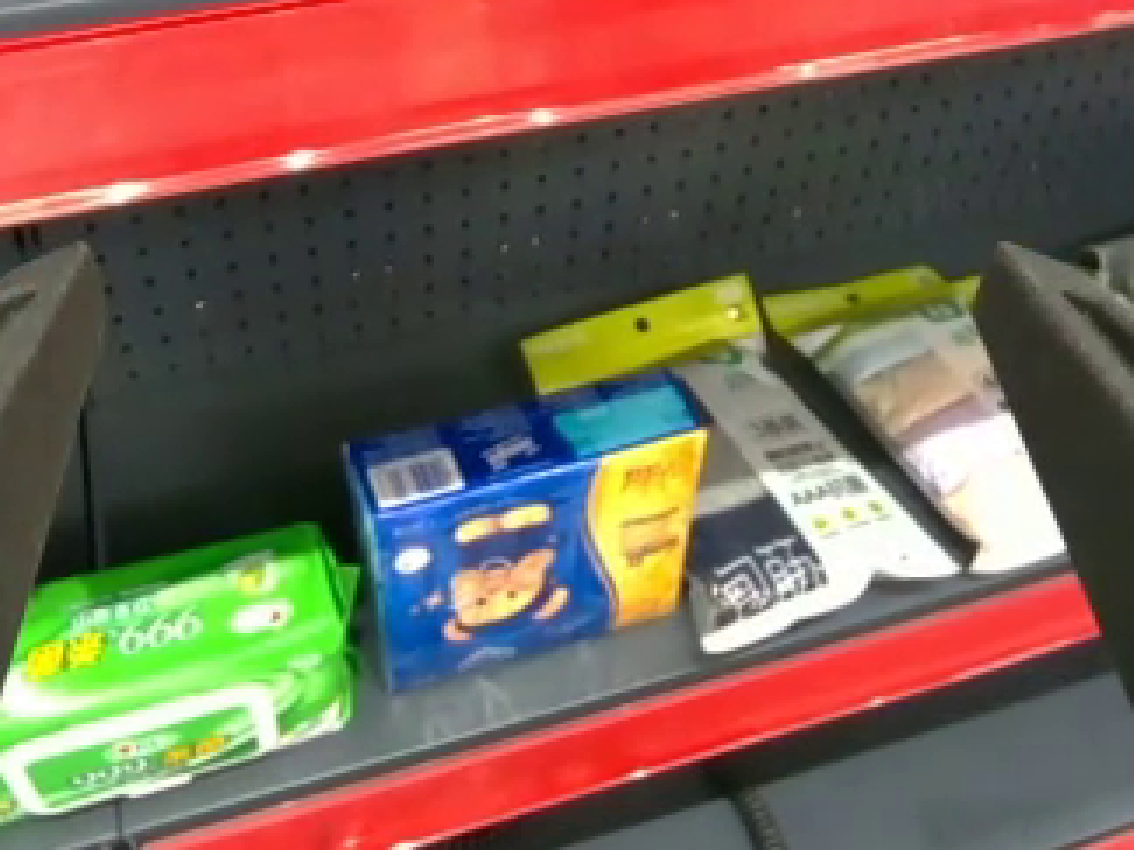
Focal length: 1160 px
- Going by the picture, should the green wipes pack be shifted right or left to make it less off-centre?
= right
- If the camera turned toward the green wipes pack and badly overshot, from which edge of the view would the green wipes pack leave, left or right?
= right
